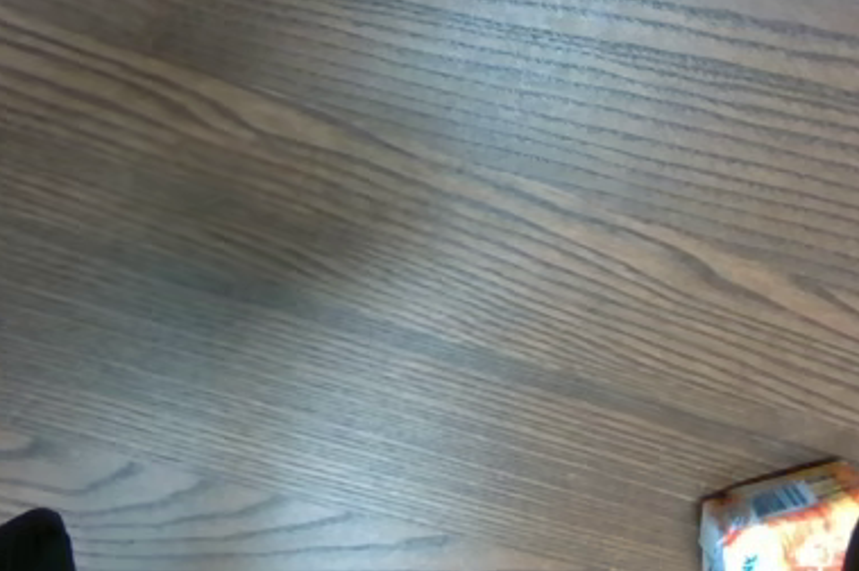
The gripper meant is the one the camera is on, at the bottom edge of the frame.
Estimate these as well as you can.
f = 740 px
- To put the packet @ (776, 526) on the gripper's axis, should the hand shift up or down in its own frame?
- down
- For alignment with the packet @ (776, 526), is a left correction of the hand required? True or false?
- false
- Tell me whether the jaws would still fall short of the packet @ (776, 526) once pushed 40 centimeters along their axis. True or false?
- false
